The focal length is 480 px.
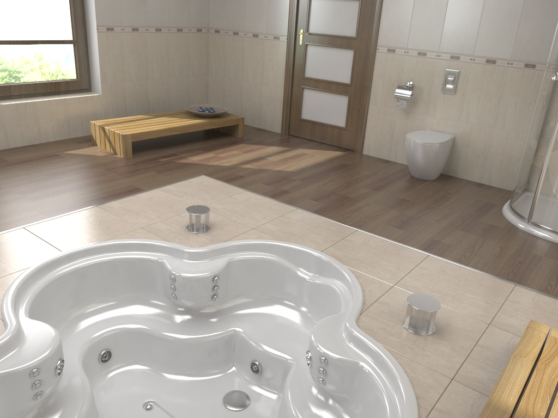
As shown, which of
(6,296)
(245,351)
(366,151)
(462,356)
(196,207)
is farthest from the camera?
(366,151)

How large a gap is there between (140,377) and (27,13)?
3532 mm

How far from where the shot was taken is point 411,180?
427cm

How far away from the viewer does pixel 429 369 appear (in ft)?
6.51

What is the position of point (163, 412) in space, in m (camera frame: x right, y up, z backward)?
(-0.60, -1.07, -2.52)

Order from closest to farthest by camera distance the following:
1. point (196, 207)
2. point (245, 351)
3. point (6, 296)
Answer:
point (6, 296) < point (245, 351) < point (196, 207)

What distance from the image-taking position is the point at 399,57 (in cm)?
449

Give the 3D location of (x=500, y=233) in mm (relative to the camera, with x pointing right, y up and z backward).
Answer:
(1521, -170, -3318)

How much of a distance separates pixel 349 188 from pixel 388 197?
334mm

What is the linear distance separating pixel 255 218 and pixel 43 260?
1330 millimetres

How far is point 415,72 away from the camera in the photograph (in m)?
4.43

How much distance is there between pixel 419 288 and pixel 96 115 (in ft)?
12.7

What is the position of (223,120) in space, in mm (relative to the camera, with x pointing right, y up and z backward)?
(-580, 935, -5070)

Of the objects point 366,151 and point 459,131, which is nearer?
point 459,131

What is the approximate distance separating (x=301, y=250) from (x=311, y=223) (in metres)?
0.43

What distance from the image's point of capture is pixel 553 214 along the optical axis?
3239 millimetres

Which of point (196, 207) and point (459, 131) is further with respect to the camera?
point (459, 131)

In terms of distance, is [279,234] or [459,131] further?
[459,131]

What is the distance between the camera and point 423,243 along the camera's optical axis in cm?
310

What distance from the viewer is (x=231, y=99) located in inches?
233

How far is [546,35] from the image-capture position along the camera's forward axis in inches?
147

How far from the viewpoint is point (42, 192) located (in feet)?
11.4

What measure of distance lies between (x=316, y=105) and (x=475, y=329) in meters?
3.45
